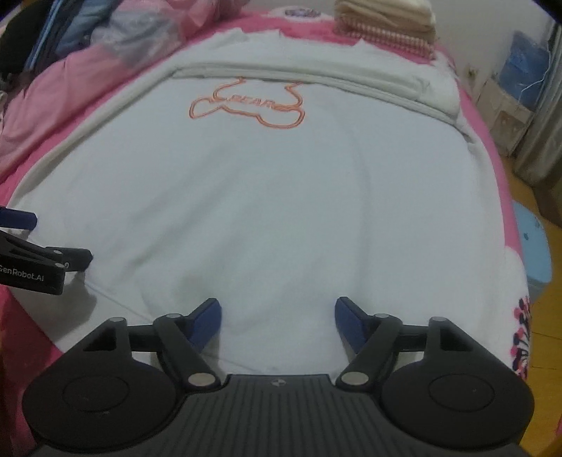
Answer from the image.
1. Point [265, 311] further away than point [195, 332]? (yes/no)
Yes.
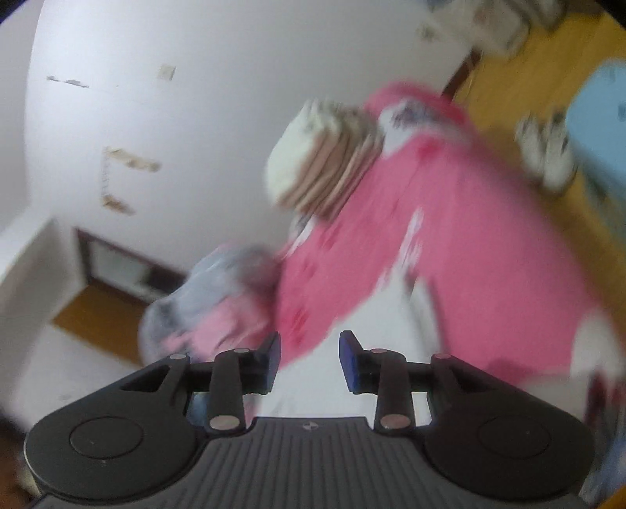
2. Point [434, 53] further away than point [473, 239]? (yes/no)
Yes.
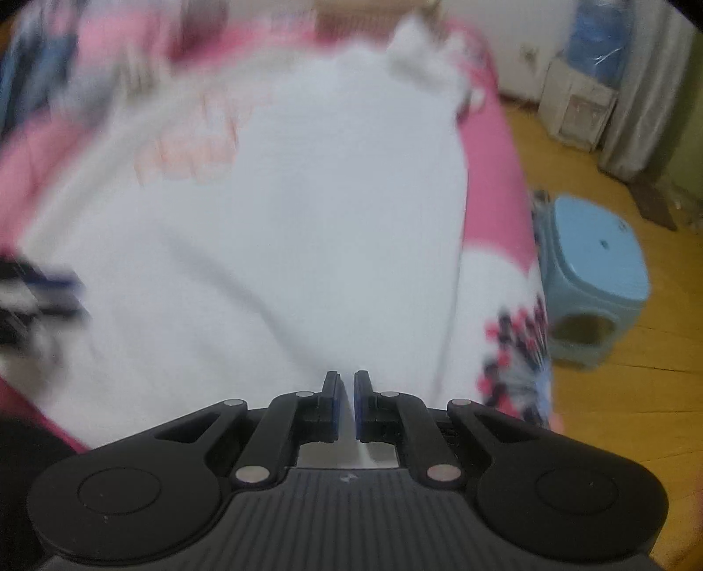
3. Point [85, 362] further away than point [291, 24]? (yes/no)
No.
